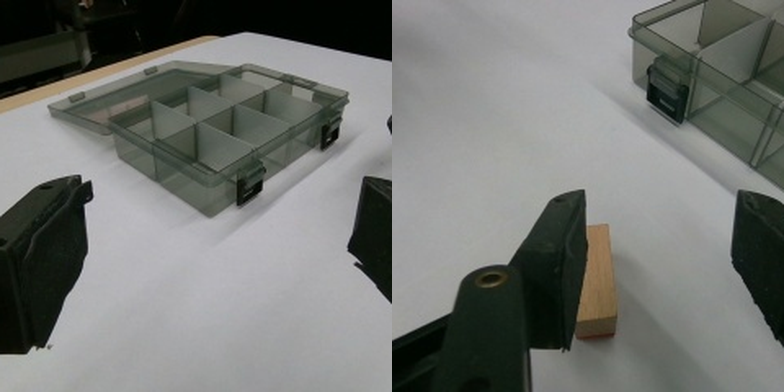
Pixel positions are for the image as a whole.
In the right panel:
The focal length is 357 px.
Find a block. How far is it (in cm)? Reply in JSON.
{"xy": [597, 283], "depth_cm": 12.0}
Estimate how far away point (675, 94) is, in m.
0.185
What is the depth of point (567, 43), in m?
0.253
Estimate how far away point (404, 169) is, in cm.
18.0
